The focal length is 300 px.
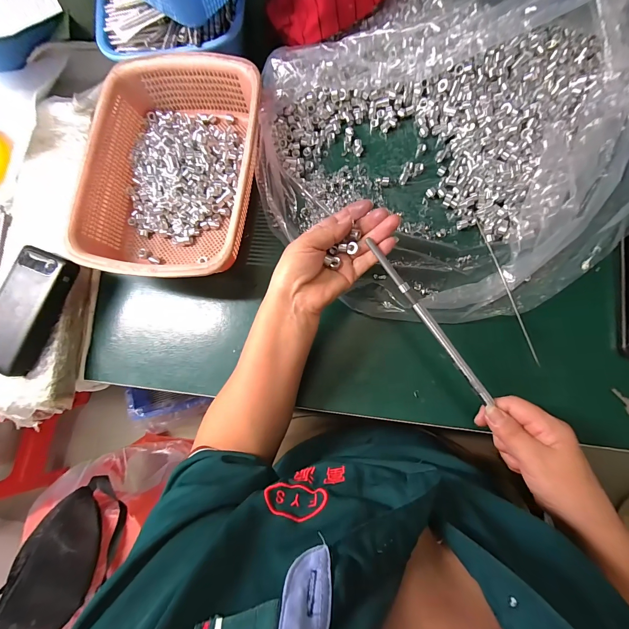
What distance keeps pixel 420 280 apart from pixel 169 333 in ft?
1.128

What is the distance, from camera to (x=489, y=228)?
1.232 feet

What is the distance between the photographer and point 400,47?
0.395 meters

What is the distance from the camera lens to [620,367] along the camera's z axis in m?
0.345

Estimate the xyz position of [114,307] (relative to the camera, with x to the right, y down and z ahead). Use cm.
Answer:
(-28.8, -1.0, 42.8)

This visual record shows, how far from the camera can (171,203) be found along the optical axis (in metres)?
0.401

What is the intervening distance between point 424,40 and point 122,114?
1.371ft

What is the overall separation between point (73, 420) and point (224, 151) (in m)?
1.205

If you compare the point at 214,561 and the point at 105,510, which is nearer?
the point at 214,561

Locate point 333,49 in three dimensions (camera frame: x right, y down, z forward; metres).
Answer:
(0.025, -0.351, 0.393)

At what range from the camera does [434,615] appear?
0.522 feet

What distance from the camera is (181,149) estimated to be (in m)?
0.410

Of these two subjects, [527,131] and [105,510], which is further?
[105,510]

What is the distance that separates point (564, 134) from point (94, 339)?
0.662 meters

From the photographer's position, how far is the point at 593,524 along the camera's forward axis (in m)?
0.240

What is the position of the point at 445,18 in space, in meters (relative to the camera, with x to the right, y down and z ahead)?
(0.166, -0.374, 0.374)

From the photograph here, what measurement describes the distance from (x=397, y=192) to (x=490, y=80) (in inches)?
6.86

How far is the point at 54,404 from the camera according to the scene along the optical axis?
1.221ft

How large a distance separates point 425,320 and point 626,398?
0.257m

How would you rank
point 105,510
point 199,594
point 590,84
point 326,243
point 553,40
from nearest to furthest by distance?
point 199,594 < point 326,243 < point 590,84 < point 553,40 < point 105,510

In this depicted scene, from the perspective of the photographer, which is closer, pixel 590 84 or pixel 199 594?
pixel 199 594

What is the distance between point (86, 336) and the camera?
410 millimetres

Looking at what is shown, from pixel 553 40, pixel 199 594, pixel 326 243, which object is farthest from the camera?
pixel 553 40
